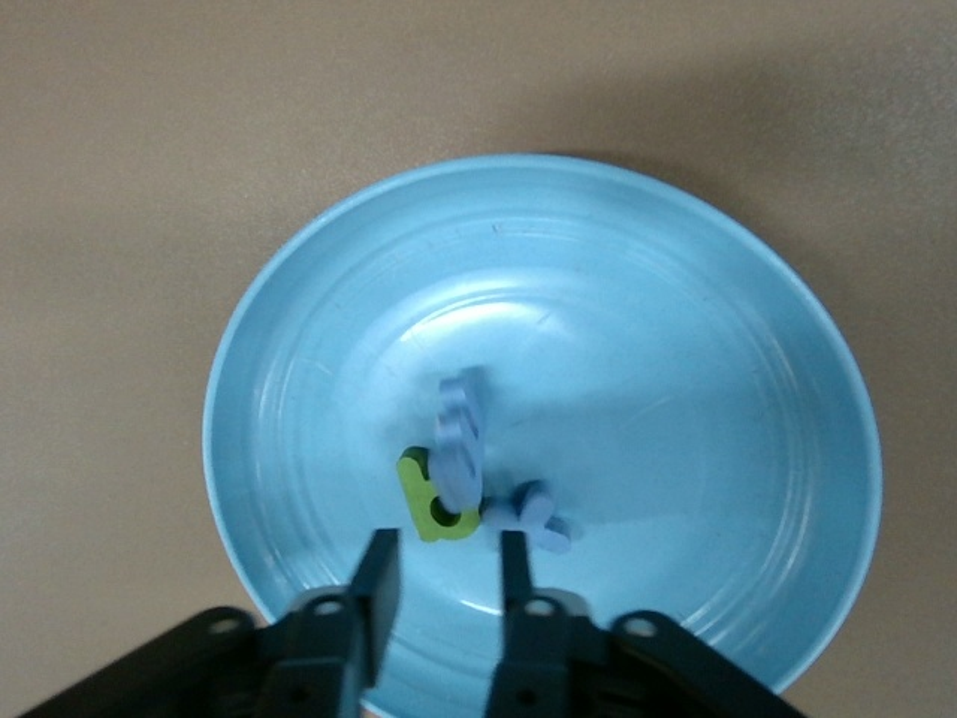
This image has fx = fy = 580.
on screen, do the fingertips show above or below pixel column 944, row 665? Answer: above
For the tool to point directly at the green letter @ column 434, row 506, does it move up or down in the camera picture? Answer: up
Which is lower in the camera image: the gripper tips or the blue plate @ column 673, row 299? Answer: the gripper tips
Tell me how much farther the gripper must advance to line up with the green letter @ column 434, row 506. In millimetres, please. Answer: about 32 mm
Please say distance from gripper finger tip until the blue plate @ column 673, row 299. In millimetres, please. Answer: about 104 mm
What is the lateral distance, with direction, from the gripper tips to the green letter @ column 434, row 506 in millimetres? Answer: 6 mm left
